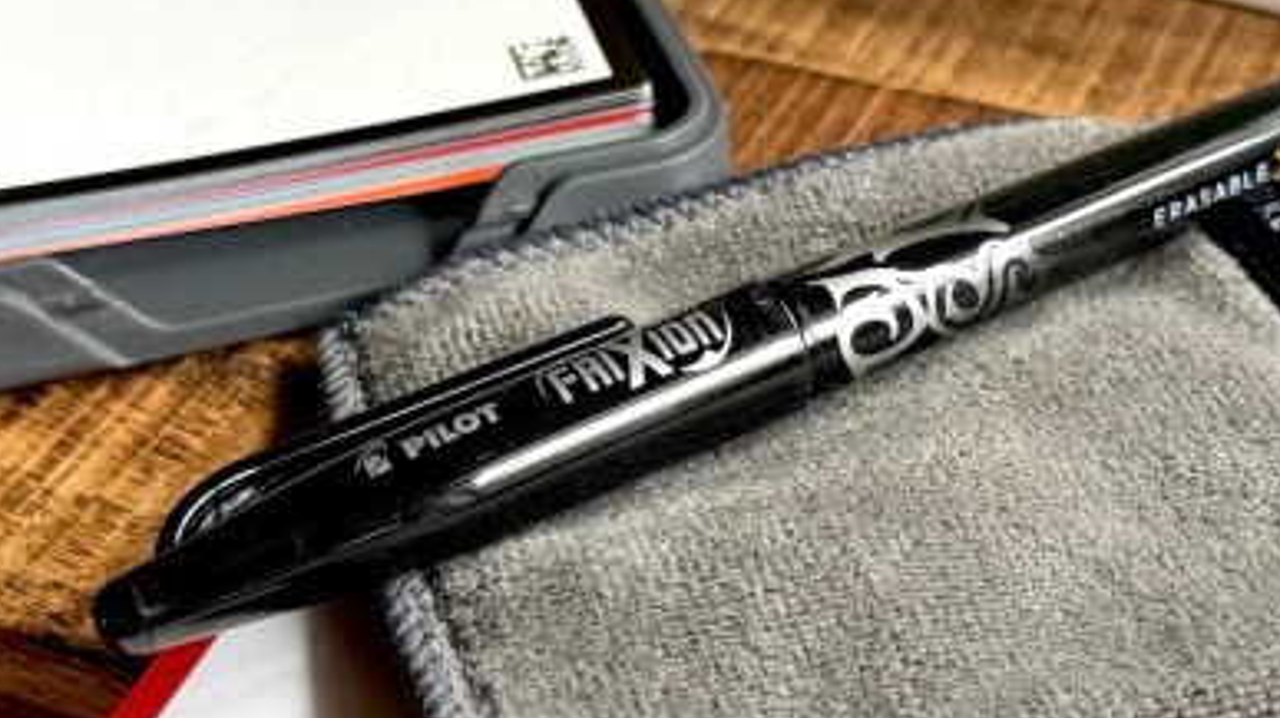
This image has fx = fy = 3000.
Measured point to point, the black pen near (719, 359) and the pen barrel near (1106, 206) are 4.8 cm apart.
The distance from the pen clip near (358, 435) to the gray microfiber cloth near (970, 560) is 5.9 cm.
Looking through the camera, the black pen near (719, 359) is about 29.0 cm away.
